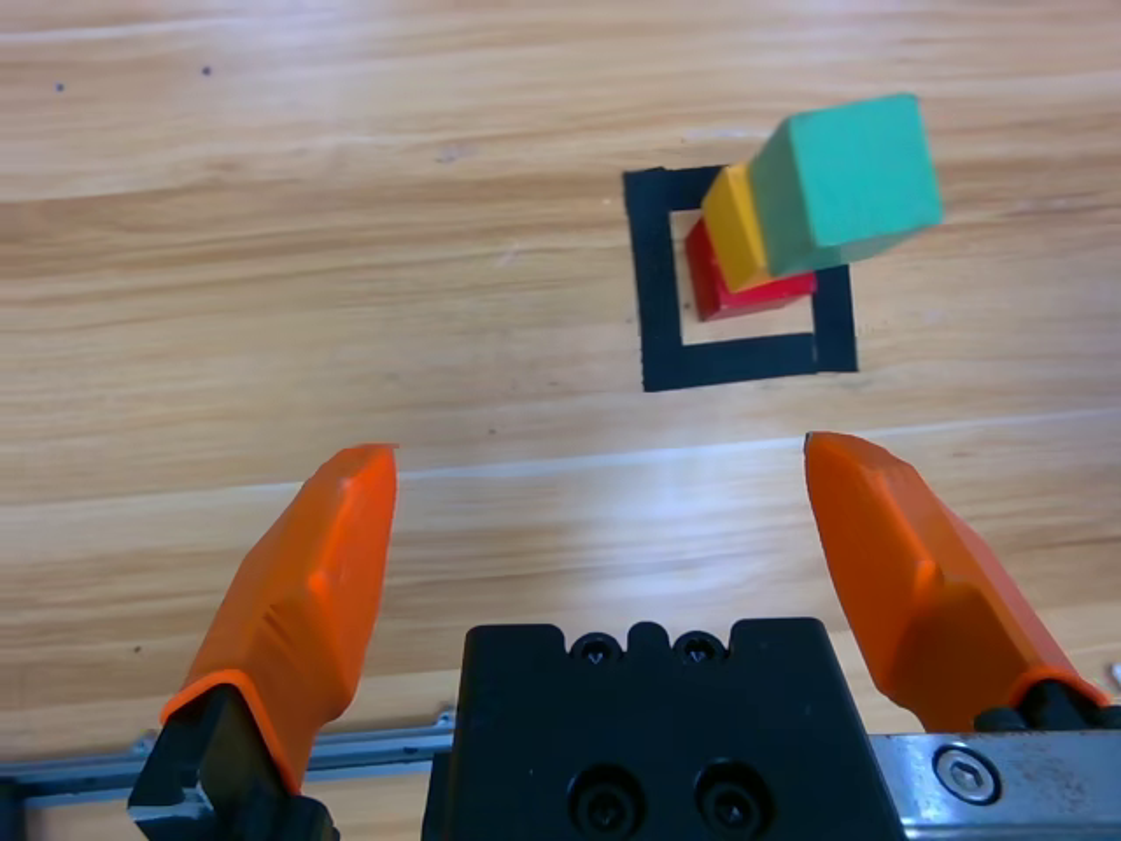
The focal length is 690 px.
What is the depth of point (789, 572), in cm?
31.9
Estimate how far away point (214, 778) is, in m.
0.072
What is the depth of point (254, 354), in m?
0.315
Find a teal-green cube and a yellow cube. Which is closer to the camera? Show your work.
Teal-green cube: pixel (843, 179), depth ≈ 20.1 cm
Yellow cube: pixel (729, 205), depth ≈ 24.7 cm
Comparison: 20.1 < 24.7
Closer: teal-green cube
